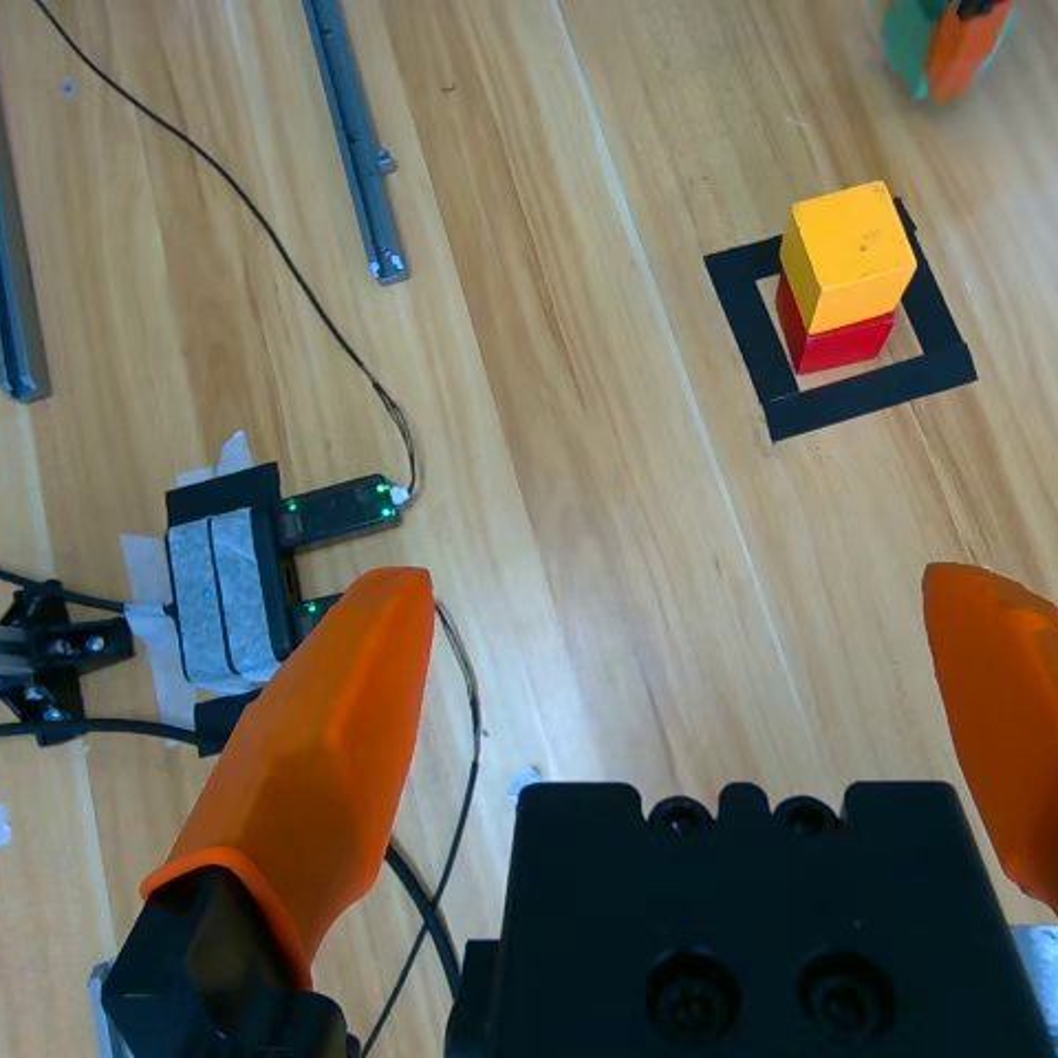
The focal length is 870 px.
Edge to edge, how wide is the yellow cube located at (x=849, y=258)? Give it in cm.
5.0 cm

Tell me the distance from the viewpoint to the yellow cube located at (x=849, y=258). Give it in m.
0.336 m

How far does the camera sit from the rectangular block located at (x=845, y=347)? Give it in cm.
39.1 cm

